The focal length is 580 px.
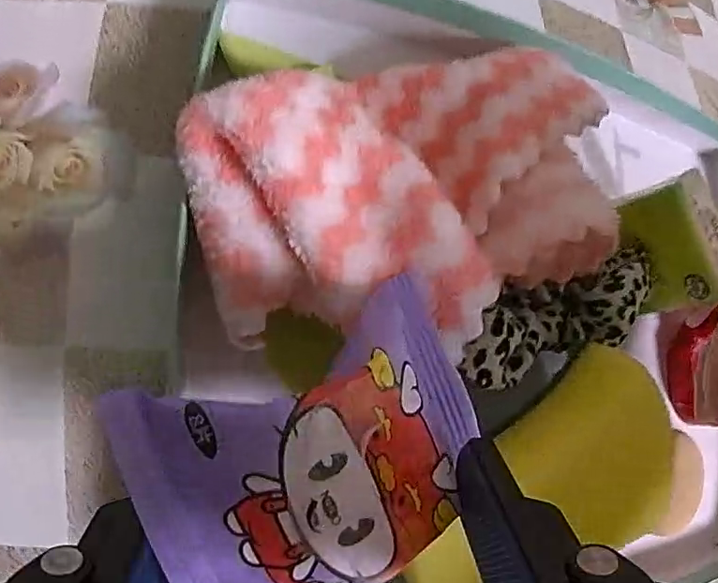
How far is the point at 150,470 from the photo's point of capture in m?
0.082

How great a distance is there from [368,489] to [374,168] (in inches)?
3.36

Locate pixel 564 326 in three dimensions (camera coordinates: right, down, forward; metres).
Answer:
(0.068, 0.011, 0.182)

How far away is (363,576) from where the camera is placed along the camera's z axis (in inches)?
3.58

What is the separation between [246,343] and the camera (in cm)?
15.4

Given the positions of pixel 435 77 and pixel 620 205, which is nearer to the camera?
pixel 435 77

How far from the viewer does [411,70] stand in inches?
7.13

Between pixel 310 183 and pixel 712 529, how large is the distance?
285mm

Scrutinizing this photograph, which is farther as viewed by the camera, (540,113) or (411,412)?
(540,113)

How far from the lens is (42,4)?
0.165 meters

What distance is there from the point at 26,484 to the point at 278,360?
8.8 centimetres

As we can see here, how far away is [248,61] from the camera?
175mm

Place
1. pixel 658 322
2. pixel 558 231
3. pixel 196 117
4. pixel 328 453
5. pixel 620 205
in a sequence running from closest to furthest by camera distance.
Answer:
pixel 328 453, pixel 196 117, pixel 558 231, pixel 620 205, pixel 658 322

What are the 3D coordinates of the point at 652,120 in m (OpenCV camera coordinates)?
(0.156, -0.090, 0.266)

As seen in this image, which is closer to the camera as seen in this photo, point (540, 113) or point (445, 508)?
point (445, 508)

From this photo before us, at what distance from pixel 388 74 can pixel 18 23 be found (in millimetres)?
133

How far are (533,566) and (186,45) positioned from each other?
189 millimetres

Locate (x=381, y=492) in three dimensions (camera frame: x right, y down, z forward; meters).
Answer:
(0.004, 0.035, 0.096)

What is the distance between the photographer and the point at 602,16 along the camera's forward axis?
0.921ft

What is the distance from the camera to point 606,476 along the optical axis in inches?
6.30

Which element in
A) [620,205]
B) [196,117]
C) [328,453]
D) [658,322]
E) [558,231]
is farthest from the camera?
[658,322]

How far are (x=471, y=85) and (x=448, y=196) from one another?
0.131 feet

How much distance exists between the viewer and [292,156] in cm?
13.4
